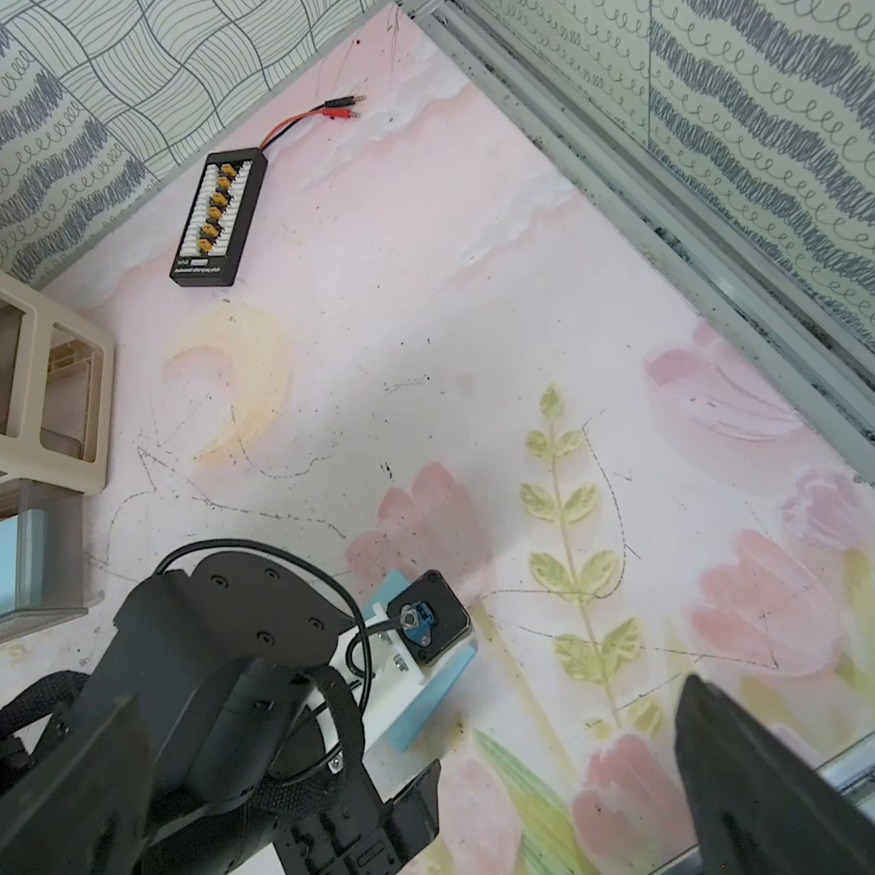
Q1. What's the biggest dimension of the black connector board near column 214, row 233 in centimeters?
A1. 14.6 cm

